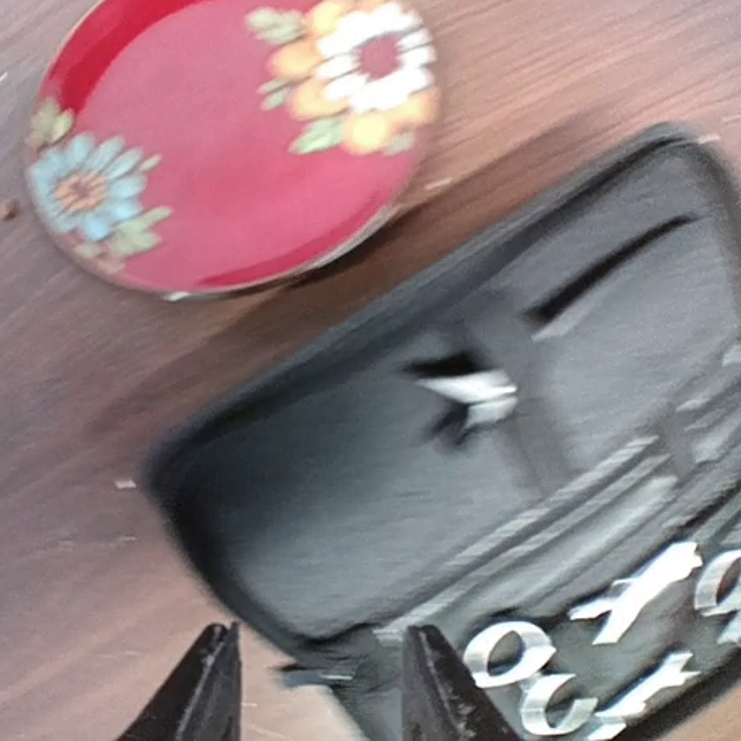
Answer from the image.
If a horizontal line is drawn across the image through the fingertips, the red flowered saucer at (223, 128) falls above it.
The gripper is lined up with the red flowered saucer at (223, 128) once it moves 4 centimetres to the left and 9 centimetres up.
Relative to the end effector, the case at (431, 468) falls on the right.
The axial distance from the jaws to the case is 7 centimetres.
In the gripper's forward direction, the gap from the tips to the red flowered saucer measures 15 centimetres.
